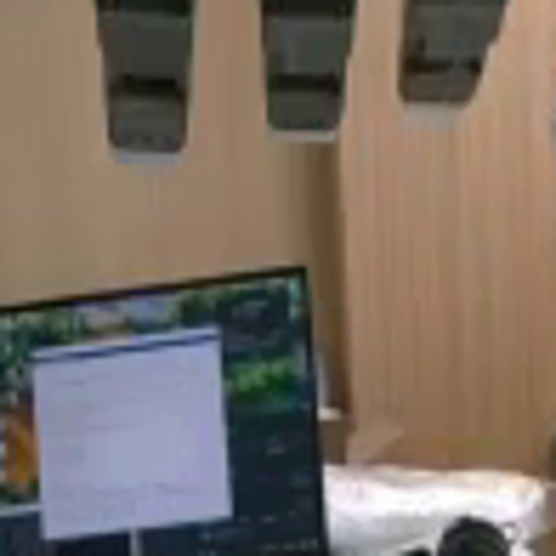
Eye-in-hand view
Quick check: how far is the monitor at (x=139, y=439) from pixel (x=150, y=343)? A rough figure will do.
0.1 m.
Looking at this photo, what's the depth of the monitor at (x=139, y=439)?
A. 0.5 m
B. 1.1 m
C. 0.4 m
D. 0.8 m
B
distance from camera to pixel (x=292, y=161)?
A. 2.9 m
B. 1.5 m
A
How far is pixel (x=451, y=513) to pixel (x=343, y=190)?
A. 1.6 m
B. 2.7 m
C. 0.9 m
A
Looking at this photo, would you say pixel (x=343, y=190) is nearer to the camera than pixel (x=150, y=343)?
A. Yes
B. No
B
